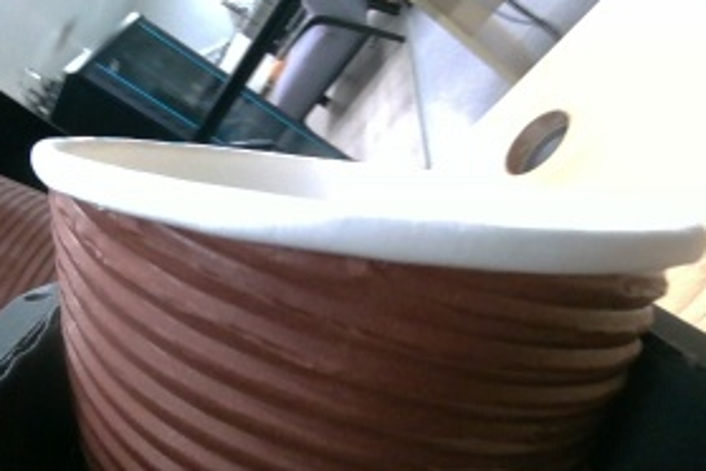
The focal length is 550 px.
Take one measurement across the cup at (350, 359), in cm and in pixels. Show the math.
Actual size ≈ 7.0 cm
Edges: (69, 359), (633, 359)
Apparent size = 633 - 69 = 564 px
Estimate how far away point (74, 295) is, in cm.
6.6
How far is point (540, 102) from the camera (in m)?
0.383
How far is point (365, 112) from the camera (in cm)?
296.0
